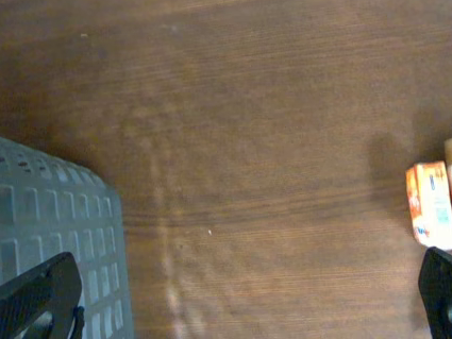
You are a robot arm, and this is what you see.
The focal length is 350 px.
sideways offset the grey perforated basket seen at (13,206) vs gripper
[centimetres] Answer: 15.5 cm left, more or less.
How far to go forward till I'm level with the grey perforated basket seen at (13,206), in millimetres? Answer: 113 mm in the pointing direction.
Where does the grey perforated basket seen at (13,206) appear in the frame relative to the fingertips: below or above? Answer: In the frame, the grey perforated basket seen at (13,206) is above the fingertips.
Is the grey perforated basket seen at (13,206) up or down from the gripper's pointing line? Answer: It's down.
